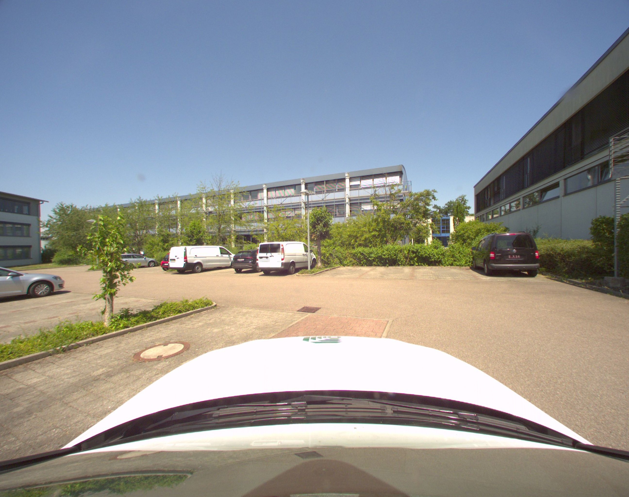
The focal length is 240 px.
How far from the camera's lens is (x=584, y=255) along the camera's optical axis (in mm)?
8247

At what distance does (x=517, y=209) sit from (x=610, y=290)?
666 inches

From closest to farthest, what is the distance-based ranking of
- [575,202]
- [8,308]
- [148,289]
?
[8,308], [148,289], [575,202]

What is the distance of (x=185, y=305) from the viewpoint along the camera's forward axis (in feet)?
19.5

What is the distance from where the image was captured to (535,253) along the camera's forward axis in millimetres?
9206

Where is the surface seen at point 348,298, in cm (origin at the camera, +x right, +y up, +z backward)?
(88, -152, -707)

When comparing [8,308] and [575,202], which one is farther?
[575,202]

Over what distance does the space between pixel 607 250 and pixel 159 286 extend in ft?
56.6

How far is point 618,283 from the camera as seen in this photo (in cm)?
661

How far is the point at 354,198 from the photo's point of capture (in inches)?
1116

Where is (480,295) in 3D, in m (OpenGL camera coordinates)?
(4.62, -1.36, -6.71)

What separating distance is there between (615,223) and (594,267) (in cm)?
232

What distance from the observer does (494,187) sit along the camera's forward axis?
2663 cm

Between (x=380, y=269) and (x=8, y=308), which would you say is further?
(x=380, y=269)

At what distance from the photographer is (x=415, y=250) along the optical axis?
14.8m

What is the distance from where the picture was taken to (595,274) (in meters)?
7.97

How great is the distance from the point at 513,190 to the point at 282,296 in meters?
23.7

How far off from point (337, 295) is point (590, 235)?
28.0ft

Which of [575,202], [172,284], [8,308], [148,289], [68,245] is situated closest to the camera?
[8,308]

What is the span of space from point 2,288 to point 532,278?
19.6 m

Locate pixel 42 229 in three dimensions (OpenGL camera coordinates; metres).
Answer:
(-36.07, 2.27, -30.73)

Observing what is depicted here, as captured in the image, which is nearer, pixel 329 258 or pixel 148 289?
pixel 148 289

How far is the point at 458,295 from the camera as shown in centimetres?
679
